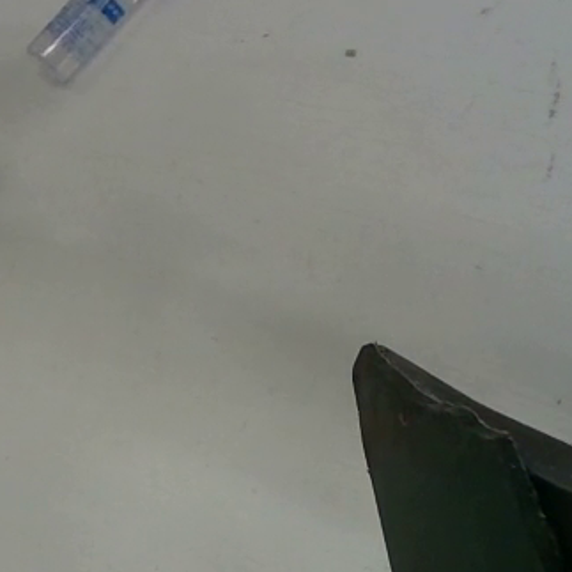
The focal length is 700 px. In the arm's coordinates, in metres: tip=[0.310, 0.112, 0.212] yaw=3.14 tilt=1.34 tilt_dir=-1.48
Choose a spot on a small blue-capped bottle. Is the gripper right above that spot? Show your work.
Small blue-capped bottle: pixel (101, 7)
Going straight down, the gripper lands at: (324, 487)
Error right in the image: about -0.118 m
Error up in the image: about 0.307 m
Image right, in the arm's axes = (cos(yaw), sin(yaw)) = (cos(3.14), sin(3.14)) = (-1.000, 0.002)
Image up, in the arm's axes = (-sin(yaw), cos(yaw)) = (-0.002, -1.000)
Move = error right * image right + error up * image up = -0.118 * (-1.000, 0.002) + 0.307 * (-0.002, -1.000) = (0.117, -0.307) m
Goal = tip + move = (0.310, 0.112) + (0.117, -0.307) = (0.427, -0.195) m
Distance to move = sqrt(0.117^2 + (-0.307)^2) = 0.329 m
Lined up (within 0.02 m)? 0.329 >= 0.02, so no
